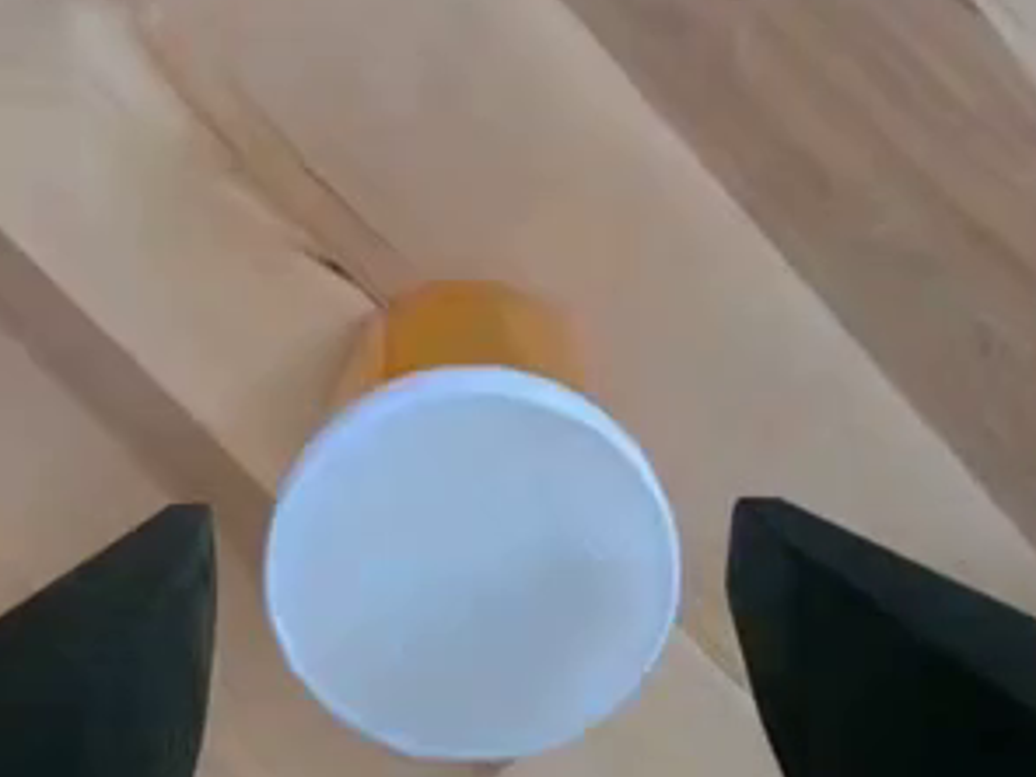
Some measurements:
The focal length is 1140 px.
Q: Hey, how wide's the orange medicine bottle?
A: I'd estimate 45 mm.
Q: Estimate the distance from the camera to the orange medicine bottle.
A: Depth: 121 mm.
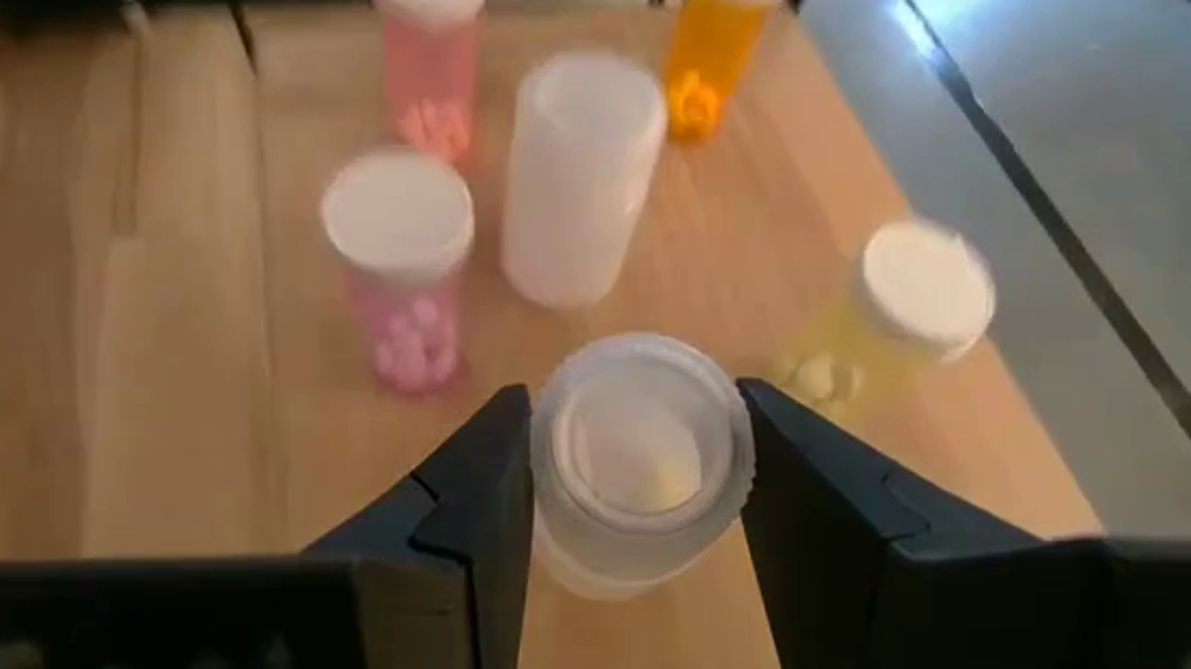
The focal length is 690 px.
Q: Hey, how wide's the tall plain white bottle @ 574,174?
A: I'd estimate 32 mm.
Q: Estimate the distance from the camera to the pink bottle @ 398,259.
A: Depth: 119 mm.
